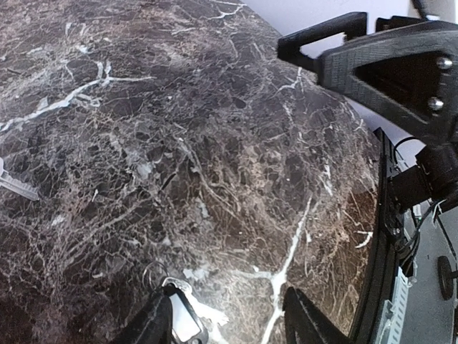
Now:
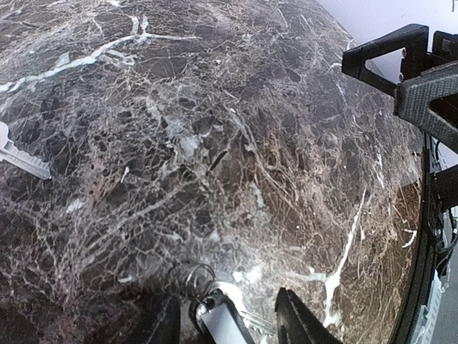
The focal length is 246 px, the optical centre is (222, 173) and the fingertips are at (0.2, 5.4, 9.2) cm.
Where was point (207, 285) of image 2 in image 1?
[162, 279]
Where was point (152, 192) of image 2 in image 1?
[116, 208]
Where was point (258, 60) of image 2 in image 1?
[206, 92]
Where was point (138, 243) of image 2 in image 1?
[106, 247]
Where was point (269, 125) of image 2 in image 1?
[213, 149]
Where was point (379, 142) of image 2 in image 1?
[328, 154]
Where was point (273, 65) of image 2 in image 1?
[219, 96]
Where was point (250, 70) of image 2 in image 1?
[198, 102]
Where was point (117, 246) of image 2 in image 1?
[91, 250]
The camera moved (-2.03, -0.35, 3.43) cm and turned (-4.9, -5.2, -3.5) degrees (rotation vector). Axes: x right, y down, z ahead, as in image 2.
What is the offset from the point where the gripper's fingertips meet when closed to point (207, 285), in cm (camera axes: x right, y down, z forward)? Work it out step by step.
Same point in image 1: (162, 279)
Lens distortion: too large to triangulate
Depth by eye ≈ 11.3 cm
Right of the camera ≈ -0.7 cm
Down from the camera ≈ 5.5 cm
Offset = (right, down, depth) - fingertips = (-0.7, 5.5, 11.3) - (0.2, 5.4, 9.2) = (-0.9, 0.1, 2.1) cm
Between the fingers? no
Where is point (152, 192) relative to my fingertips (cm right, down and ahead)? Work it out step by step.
Same point in image 1: (116, 208)
Lens distortion: too large to triangulate
Depth by eye ≈ 11.7 cm
Right of the camera = (x - centre x) · depth / focal length = (152 - 222) · 11.7 / 246 = -3.3 cm
Down from the camera = (y - centre y) · depth / focal length = (192 - 173) · 11.7 / 246 = 0.9 cm
Offset = (right, down, depth) - fingertips = (-3.3, 0.9, 11.7) - (0.2, 5.4, 9.2) = (-3.5, -4.5, 2.5) cm
Between the fingers? no
